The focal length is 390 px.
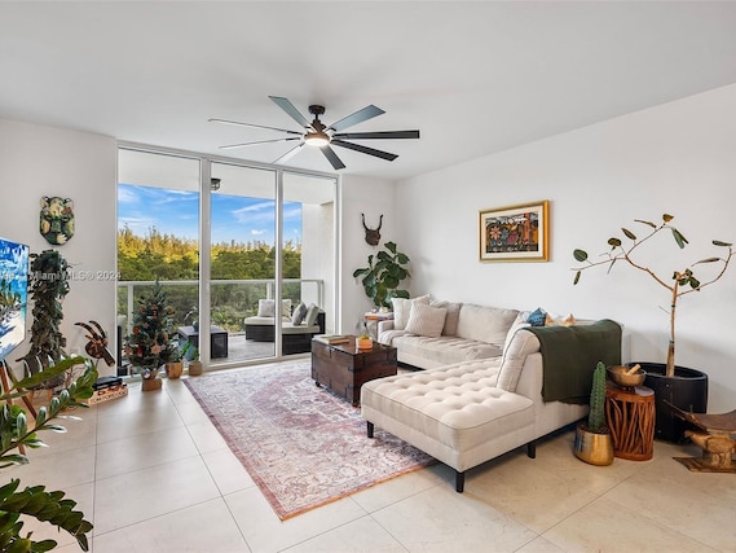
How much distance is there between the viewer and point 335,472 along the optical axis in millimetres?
2517

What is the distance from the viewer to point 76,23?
7.68 ft

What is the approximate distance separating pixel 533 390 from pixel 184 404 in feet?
10.3

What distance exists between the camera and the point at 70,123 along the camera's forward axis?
3.92 meters

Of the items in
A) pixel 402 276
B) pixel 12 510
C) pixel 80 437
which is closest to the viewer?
pixel 12 510

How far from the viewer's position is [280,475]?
2481 millimetres

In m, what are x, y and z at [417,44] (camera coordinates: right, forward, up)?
(0.32, 2.53, 1.49)

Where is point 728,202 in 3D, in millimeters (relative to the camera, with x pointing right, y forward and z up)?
(2799, 3026, 572)

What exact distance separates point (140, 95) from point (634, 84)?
397 cm

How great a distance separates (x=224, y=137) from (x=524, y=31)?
3175 mm

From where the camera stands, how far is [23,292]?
307cm

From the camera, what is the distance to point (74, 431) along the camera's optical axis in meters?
3.12

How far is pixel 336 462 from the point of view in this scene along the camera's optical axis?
2.63m

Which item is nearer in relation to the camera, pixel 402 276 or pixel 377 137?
pixel 377 137

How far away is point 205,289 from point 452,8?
13.6 feet

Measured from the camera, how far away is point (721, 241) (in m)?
3.06

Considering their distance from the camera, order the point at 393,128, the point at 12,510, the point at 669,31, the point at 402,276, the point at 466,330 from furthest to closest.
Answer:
the point at 402,276 → the point at 466,330 → the point at 393,128 → the point at 669,31 → the point at 12,510

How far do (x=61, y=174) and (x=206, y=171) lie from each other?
4.81 ft

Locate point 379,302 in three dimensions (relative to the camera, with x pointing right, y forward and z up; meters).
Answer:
(0.18, 5.99, -0.40)

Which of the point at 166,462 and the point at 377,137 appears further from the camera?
the point at 377,137

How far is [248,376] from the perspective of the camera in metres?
4.69

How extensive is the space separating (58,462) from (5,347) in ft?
2.81

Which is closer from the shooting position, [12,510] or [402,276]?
[12,510]
